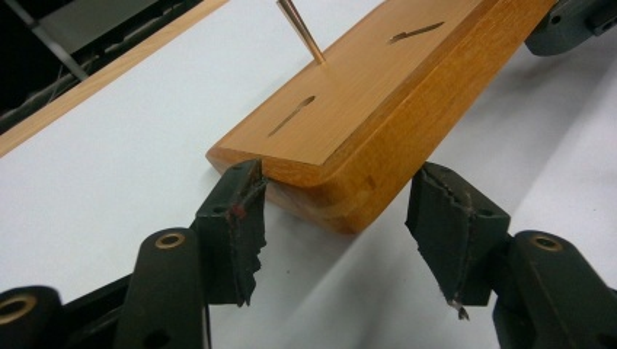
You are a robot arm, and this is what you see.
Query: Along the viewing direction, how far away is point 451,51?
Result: 9.0 cm
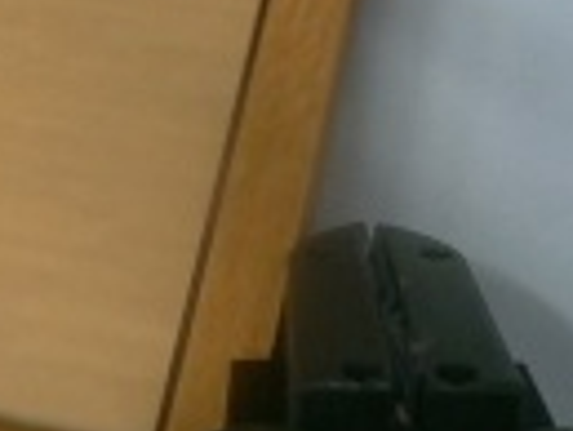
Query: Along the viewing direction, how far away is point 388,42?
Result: 13.5 cm
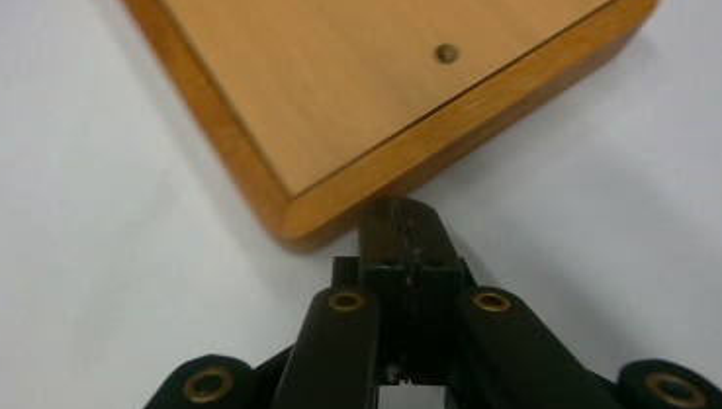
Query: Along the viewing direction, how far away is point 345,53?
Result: 13.5 cm
